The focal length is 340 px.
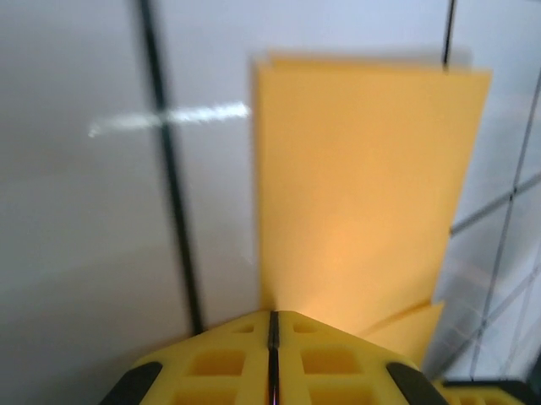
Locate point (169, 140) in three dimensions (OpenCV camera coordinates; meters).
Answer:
(-0.019, -0.012, 0.063)

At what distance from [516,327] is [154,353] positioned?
349 millimetres

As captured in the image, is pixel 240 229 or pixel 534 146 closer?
pixel 240 229

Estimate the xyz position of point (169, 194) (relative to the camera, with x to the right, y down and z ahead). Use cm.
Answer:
(-2.0, -0.2, 6.6)

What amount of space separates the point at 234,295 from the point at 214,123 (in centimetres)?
4.2

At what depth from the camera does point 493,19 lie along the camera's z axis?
0.125 metres

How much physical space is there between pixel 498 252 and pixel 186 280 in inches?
8.28

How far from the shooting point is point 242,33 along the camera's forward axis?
6.6cm

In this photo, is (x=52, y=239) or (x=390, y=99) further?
(x=390, y=99)

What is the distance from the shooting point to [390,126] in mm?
103

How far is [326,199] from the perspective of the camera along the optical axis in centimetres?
9.4

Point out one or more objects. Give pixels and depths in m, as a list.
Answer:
- paper (363, 194): 0.104 m

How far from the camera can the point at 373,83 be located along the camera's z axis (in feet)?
0.303

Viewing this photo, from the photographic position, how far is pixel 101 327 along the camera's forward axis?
0.065m

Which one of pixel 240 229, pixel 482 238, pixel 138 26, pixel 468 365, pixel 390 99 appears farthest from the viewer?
pixel 468 365

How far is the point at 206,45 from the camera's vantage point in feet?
0.205

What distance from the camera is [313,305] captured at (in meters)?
0.104

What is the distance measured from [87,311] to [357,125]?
0.258 feet
